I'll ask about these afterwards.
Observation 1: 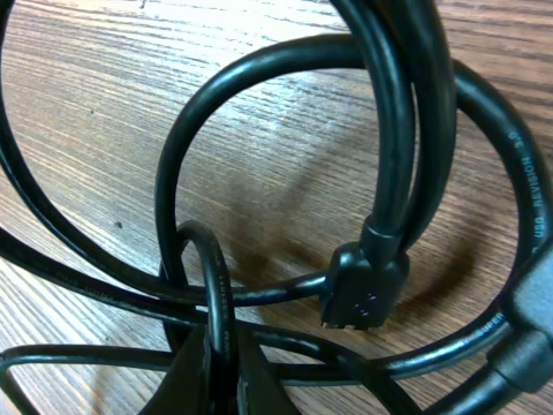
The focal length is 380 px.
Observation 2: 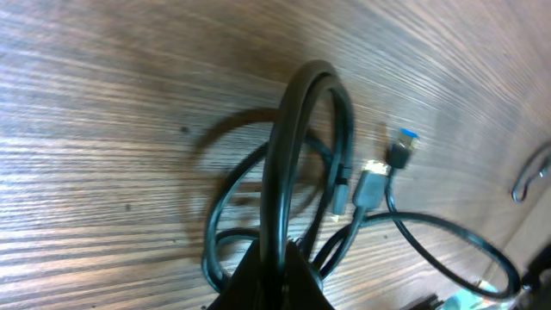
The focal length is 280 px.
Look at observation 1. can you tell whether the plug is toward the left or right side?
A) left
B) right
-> B
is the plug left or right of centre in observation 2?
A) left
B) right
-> B
